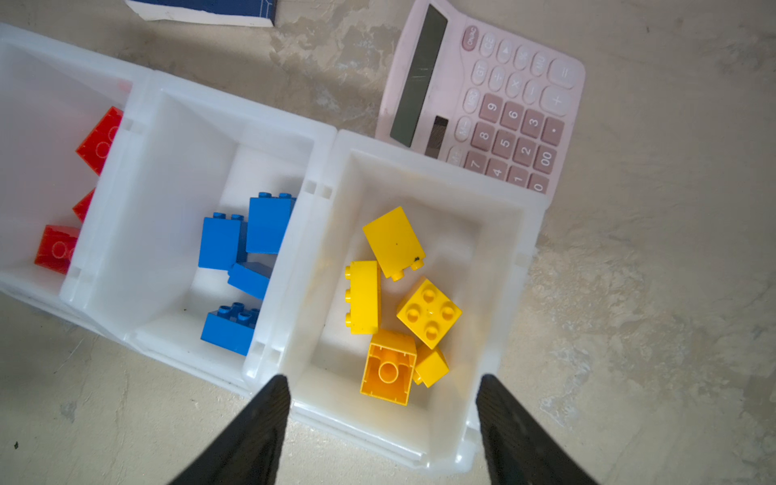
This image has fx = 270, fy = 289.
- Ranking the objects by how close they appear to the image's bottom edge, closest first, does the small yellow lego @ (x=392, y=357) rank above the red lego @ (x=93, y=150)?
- Yes.
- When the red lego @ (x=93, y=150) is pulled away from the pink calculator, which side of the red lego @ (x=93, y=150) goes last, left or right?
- Right.
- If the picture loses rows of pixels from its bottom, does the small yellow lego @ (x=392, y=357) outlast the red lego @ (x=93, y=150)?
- No.
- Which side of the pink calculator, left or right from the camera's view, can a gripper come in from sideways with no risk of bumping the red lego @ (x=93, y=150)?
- Right.
